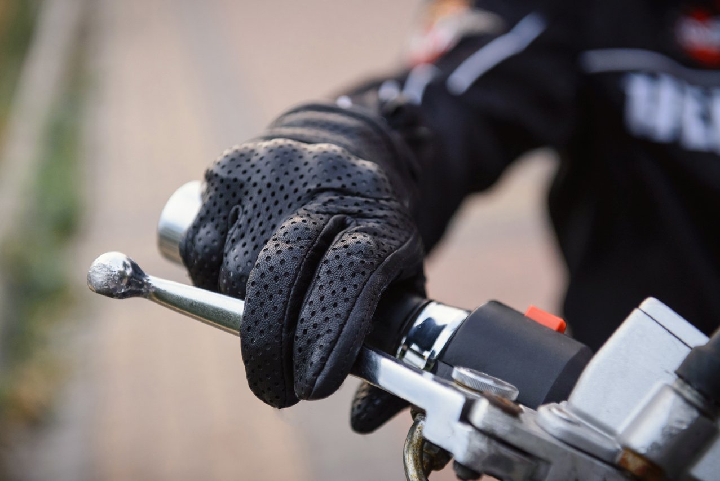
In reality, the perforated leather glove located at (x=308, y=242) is 9.7 centimeters wide.
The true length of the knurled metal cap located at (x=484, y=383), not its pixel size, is 2.5 centimeters.
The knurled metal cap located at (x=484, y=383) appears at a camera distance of 37.7 centimeters.
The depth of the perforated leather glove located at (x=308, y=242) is 41.9 centimeters.
